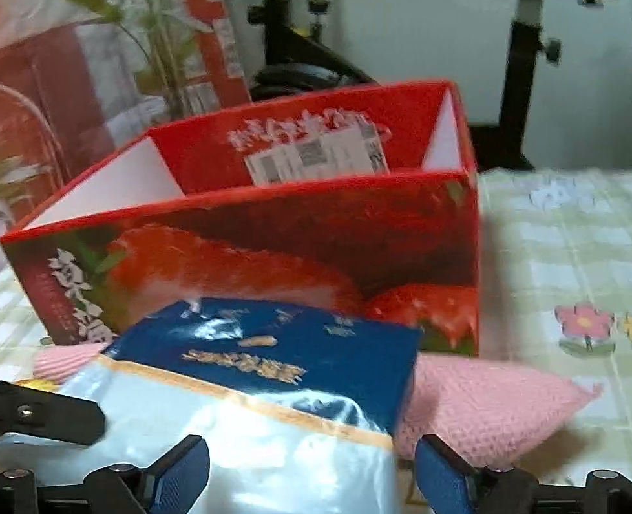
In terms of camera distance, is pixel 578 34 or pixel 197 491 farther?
pixel 578 34

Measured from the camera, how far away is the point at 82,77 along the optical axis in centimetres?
75.6

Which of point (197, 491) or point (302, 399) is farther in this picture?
point (302, 399)

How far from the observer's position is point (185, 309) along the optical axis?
0.793 ft

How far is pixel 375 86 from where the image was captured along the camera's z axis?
0.41m

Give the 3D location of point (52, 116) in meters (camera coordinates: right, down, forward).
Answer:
(-0.445, -0.257, 0.717)

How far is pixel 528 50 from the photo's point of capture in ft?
2.79

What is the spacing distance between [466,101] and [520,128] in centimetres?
32.5

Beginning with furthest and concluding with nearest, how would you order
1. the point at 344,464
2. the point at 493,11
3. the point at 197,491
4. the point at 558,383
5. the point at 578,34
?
the point at 493,11 → the point at 578,34 → the point at 558,383 → the point at 344,464 → the point at 197,491

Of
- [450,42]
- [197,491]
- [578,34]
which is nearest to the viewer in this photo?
[197,491]

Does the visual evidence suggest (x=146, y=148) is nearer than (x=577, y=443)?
No

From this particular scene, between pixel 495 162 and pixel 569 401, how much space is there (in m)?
0.93

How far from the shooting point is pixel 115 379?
188mm

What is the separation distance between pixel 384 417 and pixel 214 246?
13.6cm

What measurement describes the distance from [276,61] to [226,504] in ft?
3.89

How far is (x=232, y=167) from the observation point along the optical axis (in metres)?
0.47

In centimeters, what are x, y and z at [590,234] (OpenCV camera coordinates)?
(23.8, -2.7, 37.4)

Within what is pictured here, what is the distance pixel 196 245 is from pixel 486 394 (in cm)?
16.2

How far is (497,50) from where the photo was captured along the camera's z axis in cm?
112.6

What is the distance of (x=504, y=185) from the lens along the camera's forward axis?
0.49 metres

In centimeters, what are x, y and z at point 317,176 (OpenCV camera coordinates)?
(0.2, -7.7, 45.5)

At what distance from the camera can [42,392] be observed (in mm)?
153

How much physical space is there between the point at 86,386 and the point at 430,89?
0.35m
